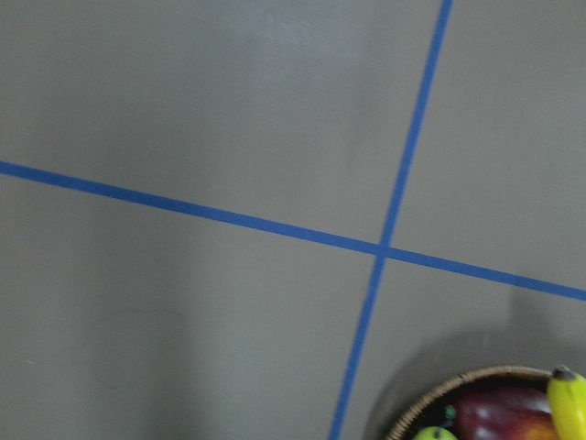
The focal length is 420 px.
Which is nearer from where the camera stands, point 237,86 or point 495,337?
point 237,86

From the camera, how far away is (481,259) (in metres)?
0.396

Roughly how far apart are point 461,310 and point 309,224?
0.166 meters

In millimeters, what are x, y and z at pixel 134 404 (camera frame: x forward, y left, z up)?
(359, 136, -159)

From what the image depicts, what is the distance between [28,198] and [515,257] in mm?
433

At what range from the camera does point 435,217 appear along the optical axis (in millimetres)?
389

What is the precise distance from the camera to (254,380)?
372 millimetres

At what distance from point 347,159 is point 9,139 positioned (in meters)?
0.280

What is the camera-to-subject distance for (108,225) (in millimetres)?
352

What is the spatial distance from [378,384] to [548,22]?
0.374m

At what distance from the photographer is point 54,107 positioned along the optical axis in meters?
0.343

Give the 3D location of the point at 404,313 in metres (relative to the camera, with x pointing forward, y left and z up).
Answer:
(0.388, -0.102, -0.088)

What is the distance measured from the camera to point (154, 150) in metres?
0.354

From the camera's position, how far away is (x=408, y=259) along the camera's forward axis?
38.7 cm

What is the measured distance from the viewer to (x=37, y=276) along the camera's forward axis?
346mm

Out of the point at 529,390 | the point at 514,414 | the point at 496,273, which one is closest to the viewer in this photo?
the point at 514,414

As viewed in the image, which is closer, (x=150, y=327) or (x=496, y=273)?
(x=150, y=327)

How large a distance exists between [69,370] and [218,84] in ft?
0.887

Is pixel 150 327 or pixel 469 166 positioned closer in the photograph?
pixel 150 327

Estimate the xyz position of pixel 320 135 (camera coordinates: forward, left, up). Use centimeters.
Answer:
(37.2, -2.4, 7.3)

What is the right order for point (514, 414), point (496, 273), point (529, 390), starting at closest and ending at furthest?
point (514, 414), point (529, 390), point (496, 273)

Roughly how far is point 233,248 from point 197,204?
0.159ft

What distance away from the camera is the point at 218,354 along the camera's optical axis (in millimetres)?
368
